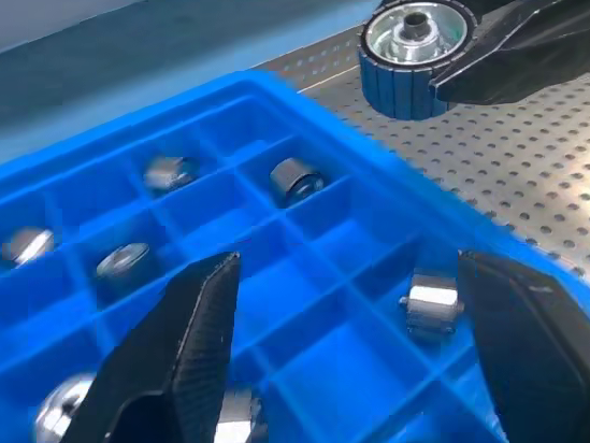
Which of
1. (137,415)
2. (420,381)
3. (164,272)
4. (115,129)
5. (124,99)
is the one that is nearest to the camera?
(137,415)

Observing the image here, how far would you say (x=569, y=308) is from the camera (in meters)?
0.070

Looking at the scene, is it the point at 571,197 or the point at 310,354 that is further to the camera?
the point at 571,197

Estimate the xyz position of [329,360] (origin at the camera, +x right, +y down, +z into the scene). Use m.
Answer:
(0.017, 0.068, 0.202)

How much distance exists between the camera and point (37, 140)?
1.291ft

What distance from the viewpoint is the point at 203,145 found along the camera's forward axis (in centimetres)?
29.3

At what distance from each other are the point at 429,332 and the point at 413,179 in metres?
0.077

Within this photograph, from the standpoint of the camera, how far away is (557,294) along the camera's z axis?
0.240 ft

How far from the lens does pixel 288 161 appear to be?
0.263 meters

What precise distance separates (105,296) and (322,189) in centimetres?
13.2

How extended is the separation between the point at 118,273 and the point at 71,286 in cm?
4.1

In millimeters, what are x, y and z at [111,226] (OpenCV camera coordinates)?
(-105, 3, 240)

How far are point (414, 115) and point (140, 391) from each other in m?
0.109

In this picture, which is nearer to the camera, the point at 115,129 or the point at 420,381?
the point at 420,381

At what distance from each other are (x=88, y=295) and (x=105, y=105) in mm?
273

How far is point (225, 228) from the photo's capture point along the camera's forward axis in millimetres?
268

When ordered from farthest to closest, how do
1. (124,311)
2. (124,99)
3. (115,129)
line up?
(124,99)
(115,129)
(124,311)

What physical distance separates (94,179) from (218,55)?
0.258 metres

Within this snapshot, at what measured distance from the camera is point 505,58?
4.29 inches

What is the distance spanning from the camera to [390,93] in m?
0.127

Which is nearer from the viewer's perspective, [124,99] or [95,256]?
[95,256]

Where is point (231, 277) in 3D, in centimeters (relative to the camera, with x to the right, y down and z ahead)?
(-1.5, 1.3, 9.7)

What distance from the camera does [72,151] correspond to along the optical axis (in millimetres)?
262
